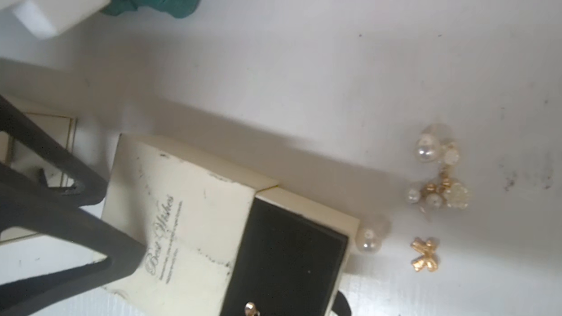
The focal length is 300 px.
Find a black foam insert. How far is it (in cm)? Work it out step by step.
Location: (290, 251)
Opposite edges: (232, 275), (327, 306)
Size in pixels = sqrt((327 - 232)^2 + (306 - 275)^2) = 100 px
True size ≈ 4.5 cm
Distance from the camera = focal length * true size / size in pixels = 300 * 4.5 / 100 = 13.5 cm
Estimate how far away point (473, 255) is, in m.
0.145
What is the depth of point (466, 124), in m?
0.144
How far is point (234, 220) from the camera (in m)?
0.138
